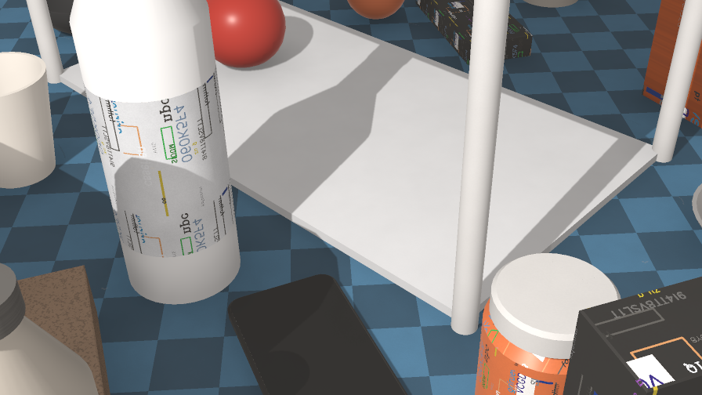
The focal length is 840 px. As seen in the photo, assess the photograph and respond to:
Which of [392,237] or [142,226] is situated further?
[392,237]

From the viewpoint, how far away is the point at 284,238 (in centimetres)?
59.7

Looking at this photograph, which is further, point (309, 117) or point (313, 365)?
point (309, 117)

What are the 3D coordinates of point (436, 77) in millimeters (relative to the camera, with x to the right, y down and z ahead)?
(80, -111, 774)

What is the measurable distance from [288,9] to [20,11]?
302mm

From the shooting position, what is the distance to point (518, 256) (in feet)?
1.855

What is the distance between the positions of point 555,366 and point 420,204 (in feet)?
0.867

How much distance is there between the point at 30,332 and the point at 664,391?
8.51 inches

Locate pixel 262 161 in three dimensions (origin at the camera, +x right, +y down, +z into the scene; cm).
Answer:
(-7.0, -2.8, 66.5)

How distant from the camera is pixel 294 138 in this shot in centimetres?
69.3

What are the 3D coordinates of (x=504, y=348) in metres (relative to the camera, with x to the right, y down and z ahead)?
(0.068, 0.067, 0.372)

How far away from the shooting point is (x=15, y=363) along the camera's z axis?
0.288 meters

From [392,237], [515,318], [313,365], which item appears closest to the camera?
[515,318]

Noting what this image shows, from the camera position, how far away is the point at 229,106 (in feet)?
2.417

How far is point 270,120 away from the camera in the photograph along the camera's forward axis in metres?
0.717

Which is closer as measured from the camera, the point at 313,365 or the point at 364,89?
the point at 313,365

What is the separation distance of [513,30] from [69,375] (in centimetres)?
61.7

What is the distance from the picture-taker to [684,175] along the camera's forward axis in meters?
0.651

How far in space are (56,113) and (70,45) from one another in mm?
140

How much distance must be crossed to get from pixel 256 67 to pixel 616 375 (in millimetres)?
577

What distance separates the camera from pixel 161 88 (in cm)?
45.4

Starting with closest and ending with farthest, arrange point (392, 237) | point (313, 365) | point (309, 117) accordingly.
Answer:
point (313, 365)
point (392, 237)
point (309, 117)

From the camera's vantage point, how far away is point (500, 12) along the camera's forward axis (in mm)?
392
